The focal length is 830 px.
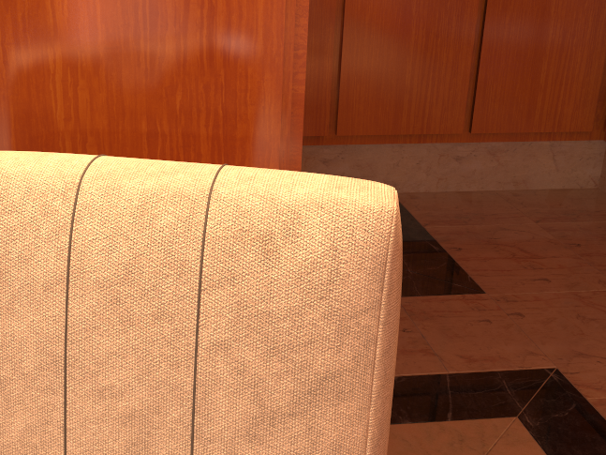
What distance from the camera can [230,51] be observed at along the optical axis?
1.33m

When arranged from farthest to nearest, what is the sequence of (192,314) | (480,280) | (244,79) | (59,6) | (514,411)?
1. (480,280)
2. (514,411)
3. (244,79)
4. (59,6)
5. (192,314)

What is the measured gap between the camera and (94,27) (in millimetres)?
1276

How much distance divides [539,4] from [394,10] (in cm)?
65

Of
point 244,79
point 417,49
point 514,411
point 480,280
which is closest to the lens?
point 244,79

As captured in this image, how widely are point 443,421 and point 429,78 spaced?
1941mm

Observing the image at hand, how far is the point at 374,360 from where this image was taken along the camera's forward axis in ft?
2.90

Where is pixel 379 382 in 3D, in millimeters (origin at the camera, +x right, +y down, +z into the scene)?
(82, 166, 899)

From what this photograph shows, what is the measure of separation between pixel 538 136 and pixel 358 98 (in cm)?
91

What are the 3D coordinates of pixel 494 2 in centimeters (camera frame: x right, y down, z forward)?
(82, -97, 367)

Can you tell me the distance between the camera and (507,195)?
3.99 metres

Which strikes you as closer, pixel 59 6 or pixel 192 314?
pixel 192 314

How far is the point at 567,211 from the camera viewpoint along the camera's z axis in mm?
3811

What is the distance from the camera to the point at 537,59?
381 cm

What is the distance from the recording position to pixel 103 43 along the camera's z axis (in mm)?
1286

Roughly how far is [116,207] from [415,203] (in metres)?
3.04

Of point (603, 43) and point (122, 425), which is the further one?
point (603, 43)

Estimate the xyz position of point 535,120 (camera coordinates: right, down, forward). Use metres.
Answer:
(1.06, -0.49, 3.92)

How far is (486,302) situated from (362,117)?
1187mm

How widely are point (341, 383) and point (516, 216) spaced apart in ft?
9.81

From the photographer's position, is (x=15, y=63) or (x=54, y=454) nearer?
(x=54, y=454)

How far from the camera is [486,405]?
228 centimetres

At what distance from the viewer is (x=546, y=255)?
130 inches
